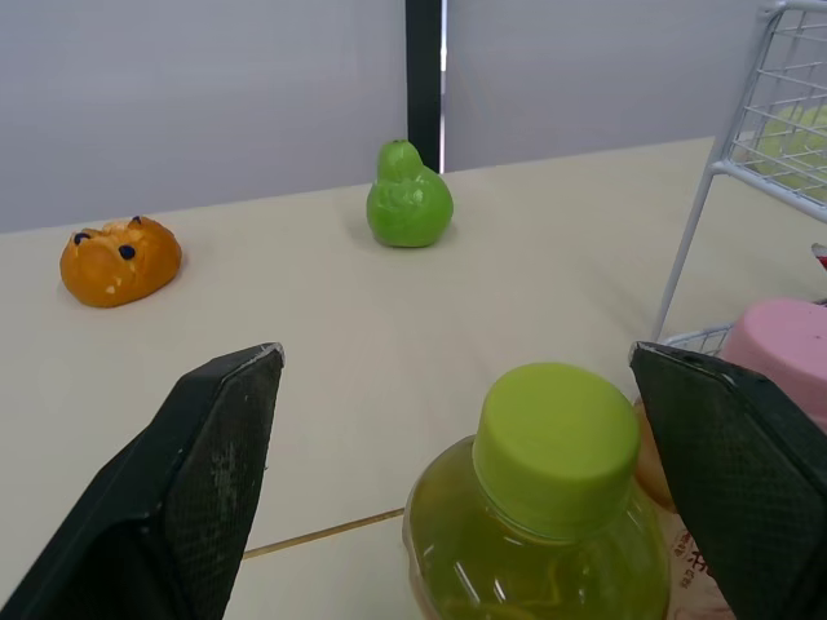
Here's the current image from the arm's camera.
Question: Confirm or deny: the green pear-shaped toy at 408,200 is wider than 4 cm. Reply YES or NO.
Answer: YES

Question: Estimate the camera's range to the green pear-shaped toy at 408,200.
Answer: approximately 411 mm

